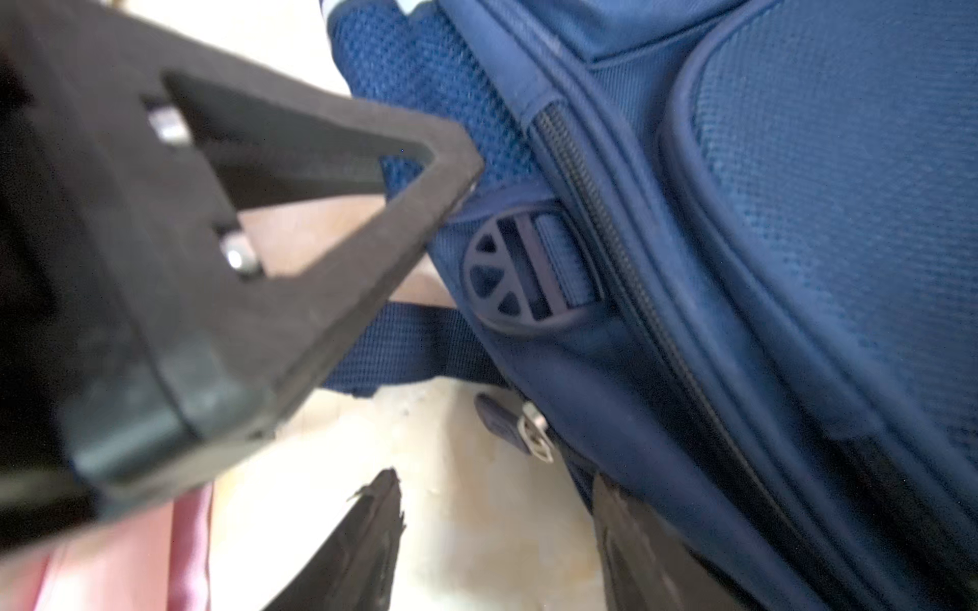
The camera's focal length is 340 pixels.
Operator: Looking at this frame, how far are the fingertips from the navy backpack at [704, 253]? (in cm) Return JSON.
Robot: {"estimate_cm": 8.1}
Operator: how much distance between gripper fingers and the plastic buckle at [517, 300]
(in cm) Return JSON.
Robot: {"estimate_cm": 5.2}
